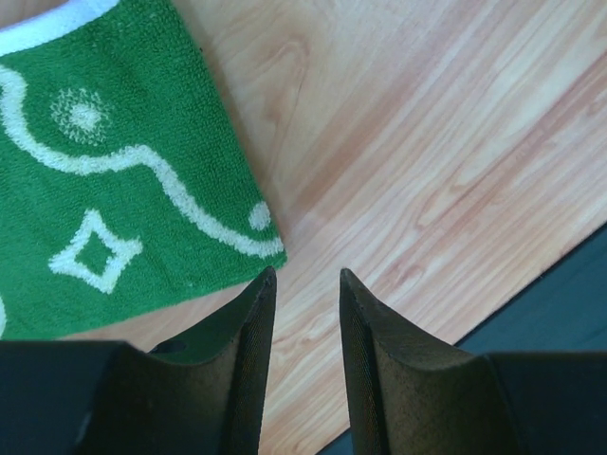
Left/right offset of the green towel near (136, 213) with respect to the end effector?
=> 7.0 centimeters left
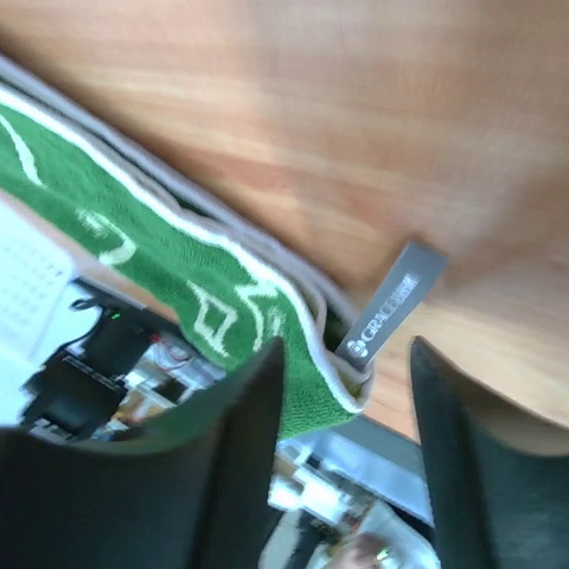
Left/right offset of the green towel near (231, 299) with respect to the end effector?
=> 5.5 centimeters left
